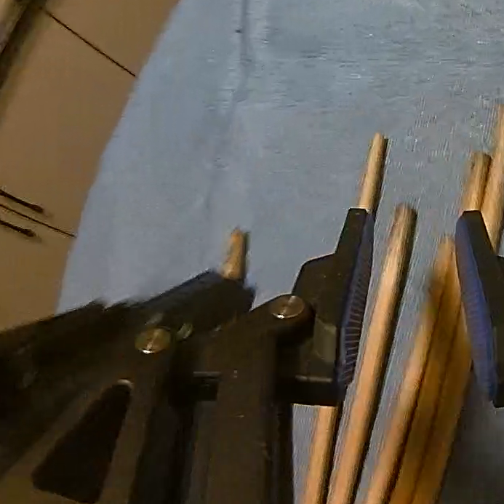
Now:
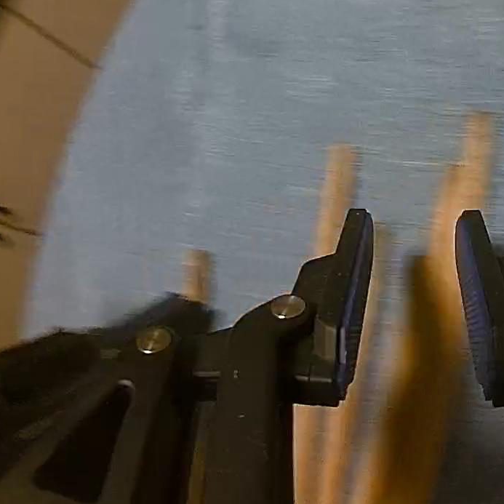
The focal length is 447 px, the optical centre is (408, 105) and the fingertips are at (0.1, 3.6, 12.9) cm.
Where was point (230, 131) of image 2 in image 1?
[271, 124]
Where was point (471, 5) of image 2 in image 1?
[499, 9]
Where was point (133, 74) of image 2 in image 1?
[175, 74]
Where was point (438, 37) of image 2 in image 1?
[467, 38]
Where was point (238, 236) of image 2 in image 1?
[277, 219]
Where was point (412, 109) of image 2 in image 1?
[441, 104]
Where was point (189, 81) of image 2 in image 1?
[231, 79]
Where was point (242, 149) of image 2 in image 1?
[282, 141]
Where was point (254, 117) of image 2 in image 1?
[293, 111]
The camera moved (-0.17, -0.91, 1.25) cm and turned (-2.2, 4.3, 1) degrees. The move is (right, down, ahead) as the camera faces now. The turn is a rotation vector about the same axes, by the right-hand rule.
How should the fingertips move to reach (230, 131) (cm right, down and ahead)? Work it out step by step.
Match in image 1: (271, 124)
Lens distortion: large, but it has little effect on this depth
With the camera's turn undone = (271, 124) rotated by (2.2, -4.3, -1) degrees = (234, 110)
Parallax in y = 110 − 131 = -21 px
Pixels from centre = 110 − 105 = 5 px
Depth = (focal length × move down − pixels from centre × move ahead) ÷ parallax = (447 × (-0.91) − 5 × 1.25) ÷ (-21) = (-406.77 − 6.25) ÷ (-21) = -413.02 ÷ (-21) = 19.7 cm
Right of the camera ≈ -8.3 cm
Down from the camera ≈ 1.2 cm
Offset = (right, down, depth) − fingertips = (-8.3, 1.2, 19.7) − (0.1, 3.6, 12.9) = (-8.4, -2.4, 6.8) cm
Is that point where the fingertips would close? no
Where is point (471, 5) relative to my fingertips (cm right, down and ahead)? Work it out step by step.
Match in image 1: (499, 9)
Lens distortion: small
With the camera's turn undone = (499, 9) rotated by (2.2, -4.3, -1) degrees = (463, -9)
Parallax in y = -9 − 5 = -14 px
Pixels from centre = -9 − 105 = -114 px
Depth = (focal length × move down − pixels from centre × move ahead) ÷ parallax = (447 × (-0.91) − (-114) × 1.25) ÷ (-14) = (-406.77 − (-142.5)) ÷ (-14) = -264.27 ÷ (-14) = 18.9 cm
Right of the camera = (x − centre x) × depth ÷ focal length = (471 − 408) × 18.9 ÷ 447 = 2.7 cm
Down from the camera = (y − centre y) × depth ÷ focal length = (5 − 105) × 18.9 ÷ 447 = -4.2 cm
Offset = (right, down, depth) − fingertips = (2.7, -4.2, 18.9) − (0.1, 3.6, 12.9) = (2.6, -7.8, 6.0) cm
Is that point where the fingertips would close? no
